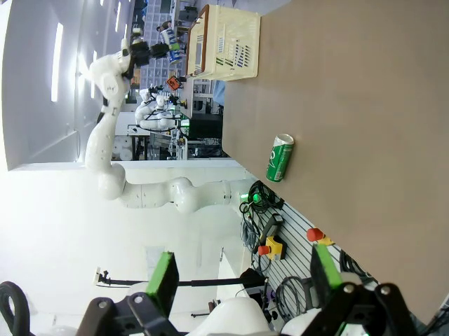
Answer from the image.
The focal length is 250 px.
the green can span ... 0.14m.
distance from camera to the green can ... 0.66m.
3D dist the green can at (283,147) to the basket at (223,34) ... 0.46m.
